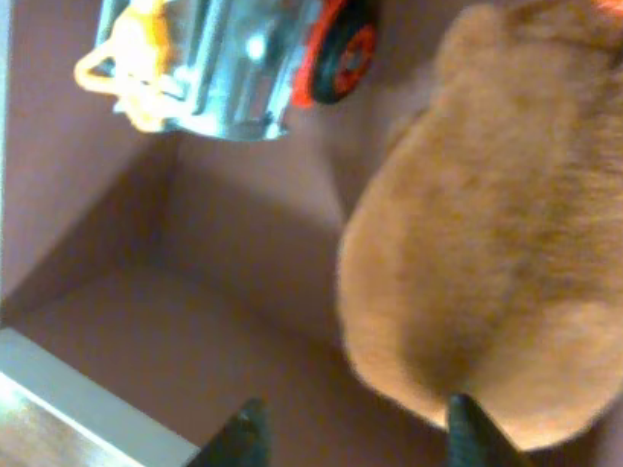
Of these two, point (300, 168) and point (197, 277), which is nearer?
point (300, 168)

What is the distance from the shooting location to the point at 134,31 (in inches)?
4.51

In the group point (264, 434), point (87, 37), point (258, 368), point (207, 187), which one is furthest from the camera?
point (207, 187)

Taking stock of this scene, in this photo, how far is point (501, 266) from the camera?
0.10 metres

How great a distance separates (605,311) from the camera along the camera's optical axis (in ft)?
0.31

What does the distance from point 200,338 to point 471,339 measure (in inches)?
4.31

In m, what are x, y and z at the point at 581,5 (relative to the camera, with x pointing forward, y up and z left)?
(0.095, 0.045, -0.053)

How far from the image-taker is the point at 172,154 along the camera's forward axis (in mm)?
206

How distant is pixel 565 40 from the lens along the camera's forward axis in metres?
0.09

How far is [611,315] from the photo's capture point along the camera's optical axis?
0.307ft

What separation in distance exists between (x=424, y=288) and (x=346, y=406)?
0.09 meters

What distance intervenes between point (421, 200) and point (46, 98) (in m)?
0.11

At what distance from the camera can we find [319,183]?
7.41 inches

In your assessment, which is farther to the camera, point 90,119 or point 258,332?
point 258,332

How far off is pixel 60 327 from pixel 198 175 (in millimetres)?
77

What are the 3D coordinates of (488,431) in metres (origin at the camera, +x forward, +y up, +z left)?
(0.075, -0.031, -0.028)

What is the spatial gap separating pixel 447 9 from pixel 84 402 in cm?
16.1

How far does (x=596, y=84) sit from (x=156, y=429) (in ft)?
0.46

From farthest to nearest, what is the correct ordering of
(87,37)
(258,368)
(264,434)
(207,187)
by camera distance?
1. (207,187)
2. (258,368)
3. (87,37)
4. (264,434)

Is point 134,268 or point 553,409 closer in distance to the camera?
point 553,409

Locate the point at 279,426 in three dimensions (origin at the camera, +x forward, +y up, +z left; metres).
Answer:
(0.157, -0.062, 0.010)

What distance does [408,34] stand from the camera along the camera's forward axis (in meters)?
0.16

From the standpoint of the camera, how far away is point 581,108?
91 mm
